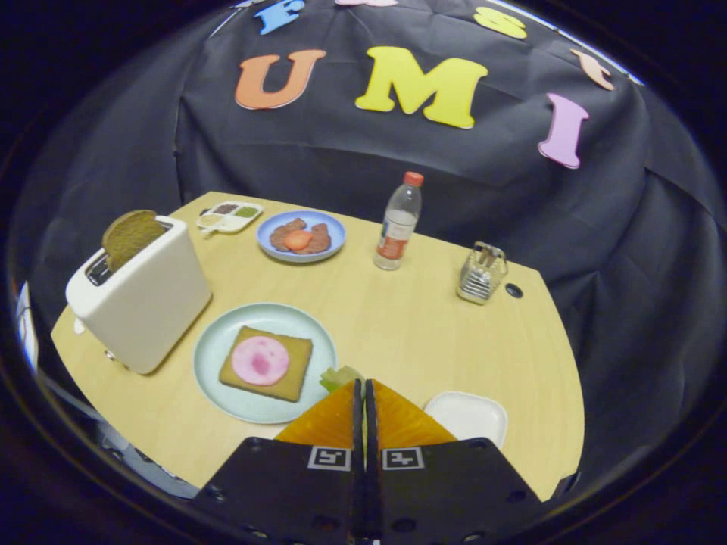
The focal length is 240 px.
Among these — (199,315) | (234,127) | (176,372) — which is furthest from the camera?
(234,127)

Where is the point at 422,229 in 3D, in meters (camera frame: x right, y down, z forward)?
(0.197, -0.164, 0.785)

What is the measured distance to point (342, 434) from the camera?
0.079 meters

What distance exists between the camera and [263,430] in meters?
0.211

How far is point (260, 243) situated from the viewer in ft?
1.581

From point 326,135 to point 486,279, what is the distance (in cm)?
65.2

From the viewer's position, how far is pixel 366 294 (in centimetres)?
45.0

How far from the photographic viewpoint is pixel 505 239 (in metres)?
0.730

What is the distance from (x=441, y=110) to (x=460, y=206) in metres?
0.357

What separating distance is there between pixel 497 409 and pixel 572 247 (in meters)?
0.757

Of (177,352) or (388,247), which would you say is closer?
(177,352)

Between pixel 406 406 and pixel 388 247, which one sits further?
pixel 388 247

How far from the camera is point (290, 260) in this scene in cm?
46.4

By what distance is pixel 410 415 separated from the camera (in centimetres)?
9.5

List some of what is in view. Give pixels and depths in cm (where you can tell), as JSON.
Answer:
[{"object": "round pink ham slice", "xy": [260, 360], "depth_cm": 27.0}, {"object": "metal wire holder", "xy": [482, 273]}, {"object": "white toaster", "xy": [144, 303]}, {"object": "wooden table", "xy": [409, 325], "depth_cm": 40.0}, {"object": "small white tray", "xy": [467, 415], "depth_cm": 25.8}, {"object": "water bottle", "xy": [398, 221]}]

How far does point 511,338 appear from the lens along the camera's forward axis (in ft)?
1.312

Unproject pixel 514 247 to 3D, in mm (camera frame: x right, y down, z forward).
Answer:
(529, -105, 735)

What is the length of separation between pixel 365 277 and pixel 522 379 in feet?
1.259
